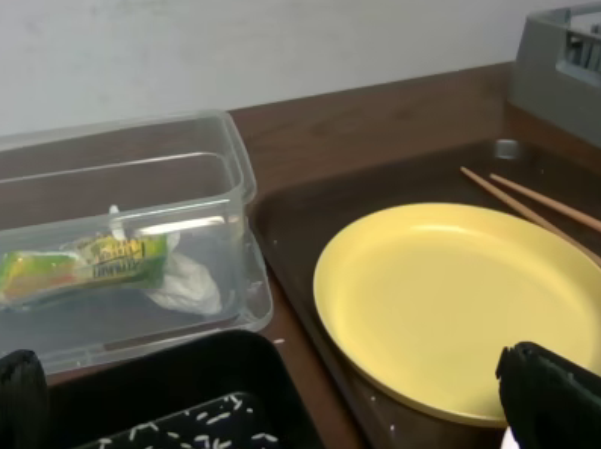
L/R offset to the yellow plate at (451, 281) from the tips? (Unit: centimetres)

right by 12.6

how far is the yellow plate in front of gripper along the direction its pointing
(Unit: centimetres)

20.7

Is the brown tray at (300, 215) left or right of the robot hand?

right

What's the remaining forward stroke to the brown tray? (Unit: centimetres)

29.6

